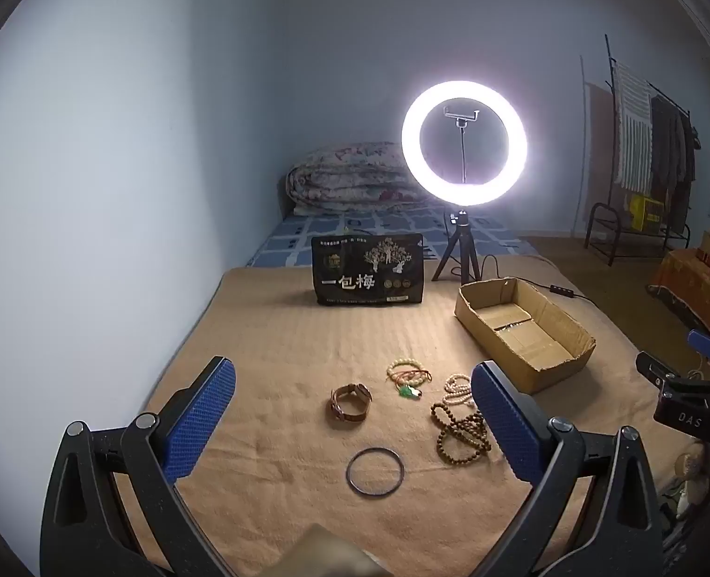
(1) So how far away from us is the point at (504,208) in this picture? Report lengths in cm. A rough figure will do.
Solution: roughly 186 cm
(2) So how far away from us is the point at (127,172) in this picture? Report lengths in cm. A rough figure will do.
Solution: roughly 35 cm
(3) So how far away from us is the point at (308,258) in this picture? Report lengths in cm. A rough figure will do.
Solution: roughly 90 cm
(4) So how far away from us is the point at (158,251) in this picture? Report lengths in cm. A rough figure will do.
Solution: roughly 46 cm
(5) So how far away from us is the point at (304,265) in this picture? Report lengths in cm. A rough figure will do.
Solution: roughly 83 cm
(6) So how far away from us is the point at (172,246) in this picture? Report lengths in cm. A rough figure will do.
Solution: roughly 51 cm
